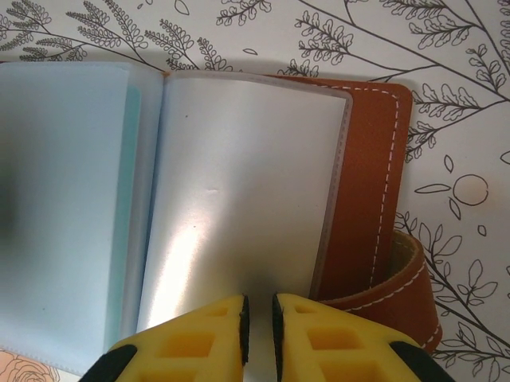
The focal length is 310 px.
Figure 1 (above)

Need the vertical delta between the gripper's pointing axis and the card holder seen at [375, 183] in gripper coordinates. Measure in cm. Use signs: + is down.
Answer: -3.7
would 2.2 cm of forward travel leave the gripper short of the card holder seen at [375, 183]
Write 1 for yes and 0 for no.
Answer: 0
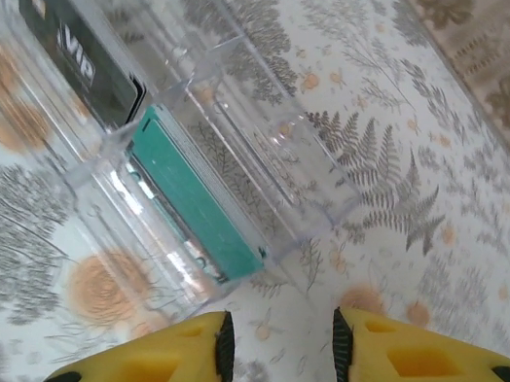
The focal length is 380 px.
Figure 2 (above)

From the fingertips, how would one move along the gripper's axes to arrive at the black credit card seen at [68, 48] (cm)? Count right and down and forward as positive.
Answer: -11.0, -5.3, 13.9
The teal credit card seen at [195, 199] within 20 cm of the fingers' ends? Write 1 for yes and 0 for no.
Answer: 1
